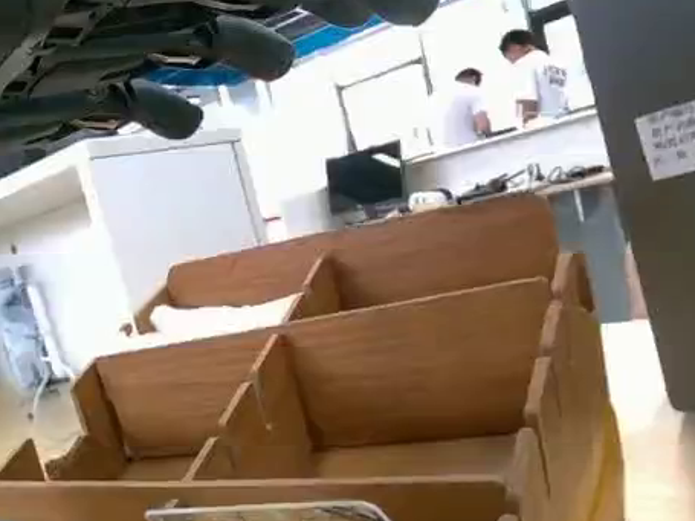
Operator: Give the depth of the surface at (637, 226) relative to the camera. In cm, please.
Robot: 33.3 cm
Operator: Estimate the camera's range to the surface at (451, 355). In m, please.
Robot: 0.245 m
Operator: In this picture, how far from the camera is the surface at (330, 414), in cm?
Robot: 26.4 cm
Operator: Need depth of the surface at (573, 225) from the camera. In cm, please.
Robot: 297.9 cm
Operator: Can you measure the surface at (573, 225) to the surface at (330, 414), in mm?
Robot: 2889 mm
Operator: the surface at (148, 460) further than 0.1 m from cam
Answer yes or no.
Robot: yes
